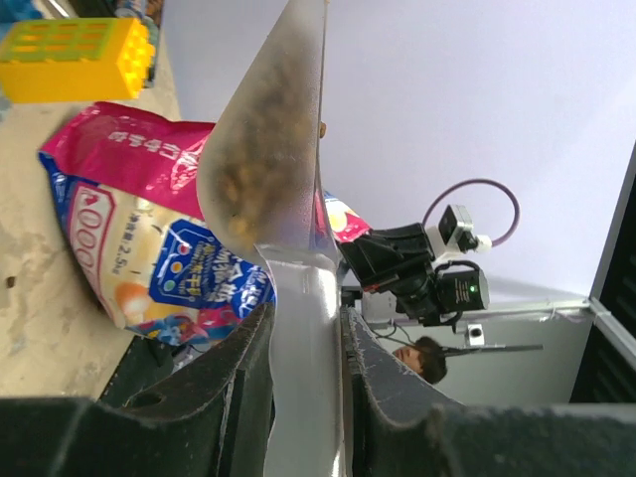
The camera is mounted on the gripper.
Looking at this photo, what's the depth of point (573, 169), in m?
It's 0.901 metres away.

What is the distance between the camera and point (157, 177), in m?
I'd say 0.437 metres.

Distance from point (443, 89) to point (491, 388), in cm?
Roughly 304.9 centimetres.

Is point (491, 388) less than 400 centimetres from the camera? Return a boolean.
True

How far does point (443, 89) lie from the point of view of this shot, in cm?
That's 83.0 centimetres.

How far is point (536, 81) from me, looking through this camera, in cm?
Roughly 82.0 centimetres from the viewpoint.

